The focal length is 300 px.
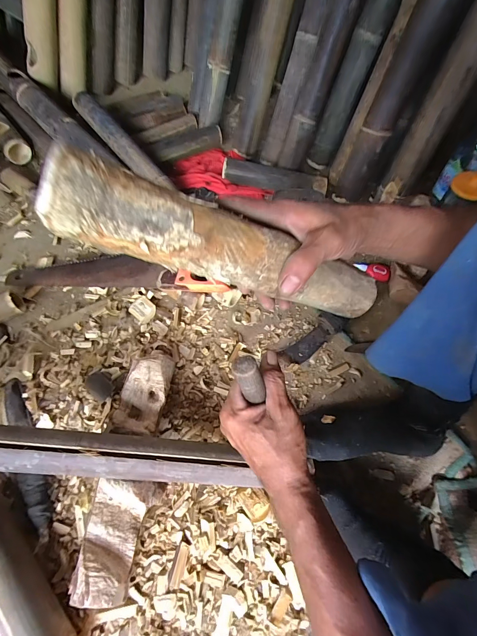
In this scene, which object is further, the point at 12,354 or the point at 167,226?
the point at 12,354

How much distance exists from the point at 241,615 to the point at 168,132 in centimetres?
105.0

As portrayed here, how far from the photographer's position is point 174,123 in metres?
0.866

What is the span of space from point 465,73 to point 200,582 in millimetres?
938

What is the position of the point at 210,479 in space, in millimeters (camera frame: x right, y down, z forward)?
(-39, 226, 419)

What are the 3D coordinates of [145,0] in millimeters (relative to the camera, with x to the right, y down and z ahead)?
(-283, -970, 912)

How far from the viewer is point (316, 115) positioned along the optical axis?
0.722 m

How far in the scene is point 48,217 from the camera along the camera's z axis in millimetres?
195

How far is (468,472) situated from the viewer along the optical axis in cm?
48.6

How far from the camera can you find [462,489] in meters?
0.467

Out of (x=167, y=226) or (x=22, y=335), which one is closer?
(x=167, y=226)

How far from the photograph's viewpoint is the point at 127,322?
0.607 metres

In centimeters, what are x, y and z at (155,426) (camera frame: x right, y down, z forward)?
(-13.2, 17.2, 47.4)

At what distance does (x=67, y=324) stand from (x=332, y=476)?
1.855ft

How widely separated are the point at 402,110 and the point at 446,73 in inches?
4.11

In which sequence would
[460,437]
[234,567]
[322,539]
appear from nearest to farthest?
[322,539], [234,567], [460,437]

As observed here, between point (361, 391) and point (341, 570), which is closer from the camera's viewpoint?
point (341, 570)

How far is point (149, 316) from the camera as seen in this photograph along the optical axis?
61.1cm

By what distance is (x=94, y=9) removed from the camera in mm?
832

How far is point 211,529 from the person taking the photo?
0.440 meters

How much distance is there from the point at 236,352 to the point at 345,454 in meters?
0.253

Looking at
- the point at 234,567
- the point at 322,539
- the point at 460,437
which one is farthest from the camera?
the point at 460,437

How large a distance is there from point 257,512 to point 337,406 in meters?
0.221
